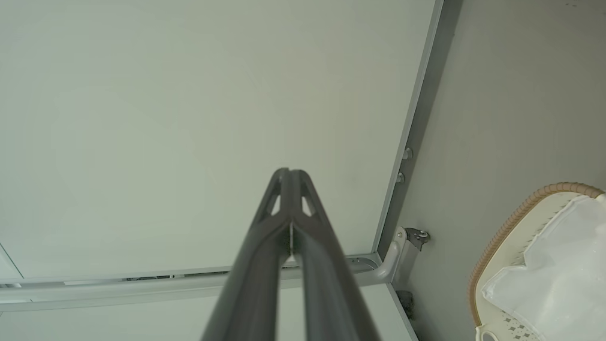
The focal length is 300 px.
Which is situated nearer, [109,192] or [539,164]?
[539,164]

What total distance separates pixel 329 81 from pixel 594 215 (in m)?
0.511

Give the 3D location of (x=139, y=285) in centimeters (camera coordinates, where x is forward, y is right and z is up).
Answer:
(87.5, -49.7, -35.1)

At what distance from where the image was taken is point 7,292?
76.9cm

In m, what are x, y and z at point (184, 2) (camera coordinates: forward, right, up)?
(0.554, -0.237, 0.338)

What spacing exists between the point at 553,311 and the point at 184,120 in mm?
760

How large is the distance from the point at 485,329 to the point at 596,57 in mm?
430

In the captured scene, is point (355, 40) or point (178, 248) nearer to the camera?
point (355, 40)

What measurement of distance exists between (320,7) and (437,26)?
27.3 centimetres

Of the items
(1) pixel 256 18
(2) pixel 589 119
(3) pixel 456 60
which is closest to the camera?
(2) pixel 589 119

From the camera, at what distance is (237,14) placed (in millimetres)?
585

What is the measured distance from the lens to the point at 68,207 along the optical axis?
75.5cm

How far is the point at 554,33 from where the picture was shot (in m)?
0.472

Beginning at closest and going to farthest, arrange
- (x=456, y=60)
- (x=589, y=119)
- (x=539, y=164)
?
(x=589, y=119)
(x=539, y=164)
(x=456, y=60)

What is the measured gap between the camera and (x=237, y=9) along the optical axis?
0.579m

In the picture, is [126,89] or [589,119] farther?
[126,89]

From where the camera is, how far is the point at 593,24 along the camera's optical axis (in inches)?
16.31

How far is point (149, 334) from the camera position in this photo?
75.6 cm

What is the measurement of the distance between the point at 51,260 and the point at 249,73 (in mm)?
843

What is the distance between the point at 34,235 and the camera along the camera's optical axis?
78.7 cm

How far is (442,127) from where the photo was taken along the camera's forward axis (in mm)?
771

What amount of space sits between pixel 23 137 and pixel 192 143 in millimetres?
389

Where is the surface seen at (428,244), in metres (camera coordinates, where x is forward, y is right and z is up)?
(0.868, 0.351, -0.207)
